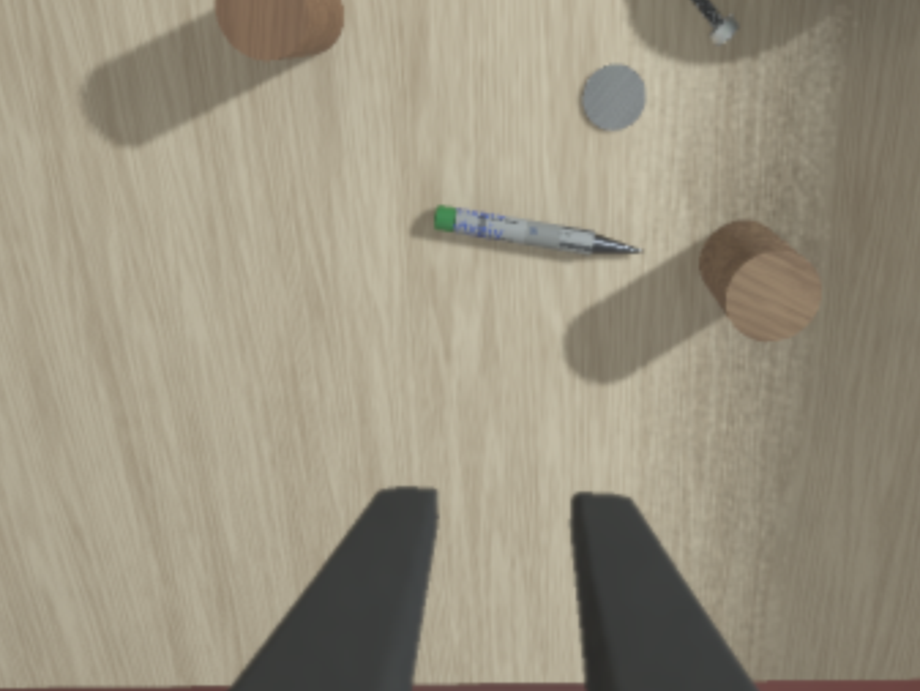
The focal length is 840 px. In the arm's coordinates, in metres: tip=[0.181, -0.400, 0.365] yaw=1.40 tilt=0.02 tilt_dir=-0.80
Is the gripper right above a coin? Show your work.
Coin: at (615, 96)
Spot straight below the gripper: (522, 155)
Offset right in the picture ≈ 0.037 m
Offset up in the picture ≈ 0.025 m
Picture right, in the arm's axes = (cos(yaw), sin(yaw)) = (cos(1.40), sin(1.40)) = (0.170, 0.985)
Picture up, in the arm's axes = (-sin(yaw), cos(yaw)) = (-0.985, 0.170)
Move = offset right × picture right + offset up × picture up = 0.037 × (0.170, 0.985) + 0.025 × (-0.985, 0.170) = (-0.018, 0.041) m
New position = tip + move = (0.181, -0.400) + (-0.018, 0.041) = (0.163, -0.359) m
Length of the move = √((-0.018)² + 0.041²) = 0.045 m
Lined up (within 0.02 m)? 0.045 ≥ 0.02, so no
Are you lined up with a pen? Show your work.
Pen: at (528, 233)
Spot straight below the gripper: (522, 155)
Offset right in the picture ≈ 0.003 m
Offset up in the picture ≈ -0.031 m
Picture right, in the arm's axes = (cos(yaw), sin(yaw)) = (cos(1.40), sin(1.40)) = (0.170, 0.985)
Picture up, in the arm's axes = (-sin(yaw), cos(yaw)) = (-0.985, 0.170)
Move = offset right × picture right + offset up × picture up = 0.003 × (0.170, 0.985) + (-0.031) × (-0.985, 0.170) = (0.031, -0.002) m
New position = tip + move = (0.181, -0.400) + (0.031, -0.002) = (0.212, -0.402) m
Length of the move = √(0.031² + (-0.002)²) = 0.031 m
Lined up (within 0.02 m)? 0.031 ≥ 0.02, so no
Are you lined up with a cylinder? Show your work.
Cylinder: at (760, 279)
Spot straight below the gripper: (522, 155)
Offset right in the picture ≈ 0.091 m
Offset up in the picture ≈ -0.035 m
Picture right, in the arm's axes = (cos(yaw), sin(yaw)) = (cos(1.40), sin(1.40)) = (0.170, 0.985)
Picture up, in the arm's axes = (-sin(yaw), cos(yaw)) = (-0.985, 0.170)
Move = offset right × picture right + offset up × picture up = 0.091 × (0.170, 0.985) + (-0.035) × (-0.985, 0.170) = (0.050, 0.084) m
New position = tip + move = (0.181, -0.400) + (0.050, 0.084) = (0.231, -0.316) m
Length of the move = √(0.050² + 0.084²) = 0.098 m
Lined up (within 0.02 m)? 0.098 ≥ 0.02, so no
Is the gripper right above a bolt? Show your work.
Bolt: at (705, 6)
Spot straight below the gripper: (522, 155)
Offset right in the picture ≈ 0.068 m
Offset up in the picture ≈ 0.059 m
Picture right, in the arm's axes = (cos(yaw), sin(yaw)) = (cos(1.40), sin(1.40)) = (0.170, 0.985)
Picture up, in the arm's axes = (-sin(yaw), cos(yaw)) = (-0.985, 0.170)
Move = offset right × picture right + offset up × picture up = 0.068 × (0.170, 0.985) + 0.059 × (-0.985, 0.170) = (-0.047, 0.077) m
New position = tip + move = (0.181, -0.400) + (-0.047, 0.077) = (0.134, -0.323) m
Length of the move = √((-0.047)² + 0.077²) = 0.090 m
Lined up (within 0.02 m)? 0.090 ≥ 0.02, so no
